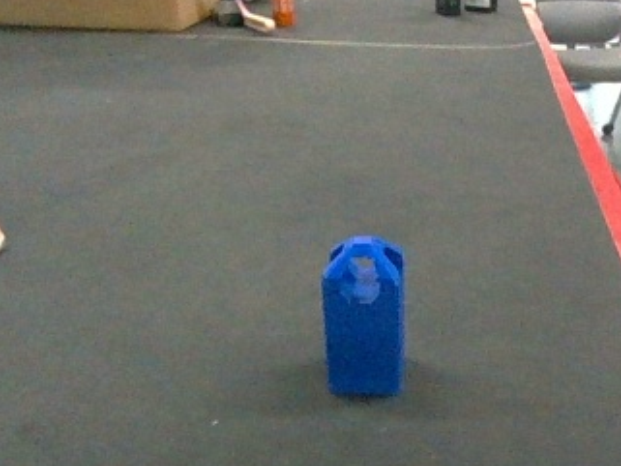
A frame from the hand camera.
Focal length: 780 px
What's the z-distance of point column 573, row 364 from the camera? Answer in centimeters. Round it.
Depth: 50 centimeters.
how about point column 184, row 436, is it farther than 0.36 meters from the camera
yes
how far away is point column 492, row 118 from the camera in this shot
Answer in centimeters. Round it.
Point column 492, row 118 sits about 106 centimeters away.
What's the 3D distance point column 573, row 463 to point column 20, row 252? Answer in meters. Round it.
About 0.51 meters, straight-line.
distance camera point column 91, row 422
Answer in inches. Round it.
Around 19 inches.
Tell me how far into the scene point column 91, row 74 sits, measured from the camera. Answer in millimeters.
1358 millimeters from the camera.
